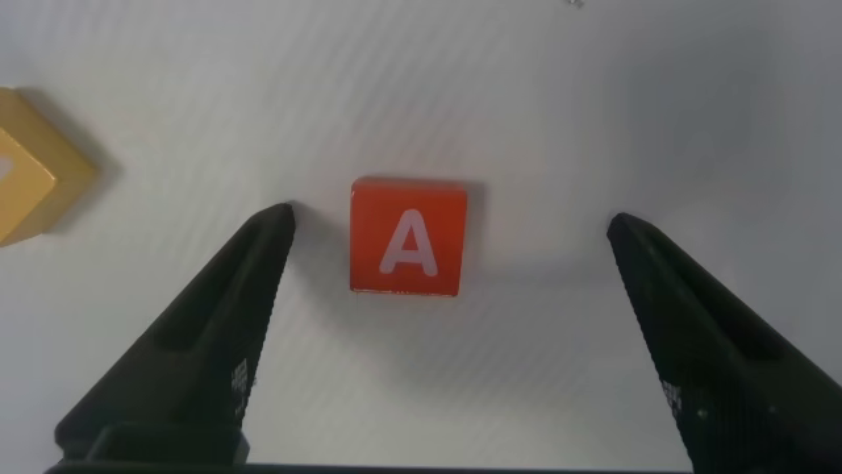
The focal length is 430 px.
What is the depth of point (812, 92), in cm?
11.8
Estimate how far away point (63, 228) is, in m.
0.13
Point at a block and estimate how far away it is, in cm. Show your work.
Position in the image: (408, 211)
Edges: (351, 234), (464, 239)
Size in the image = sqrt((464 - 351)^2 + (239 - 234)^2) = 113 px
Real size ≈ 3.0 cm
Depth = focal length * real size / size in the image = 430 * 3.0 / 113 = 11.4 cm
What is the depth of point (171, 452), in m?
0.06
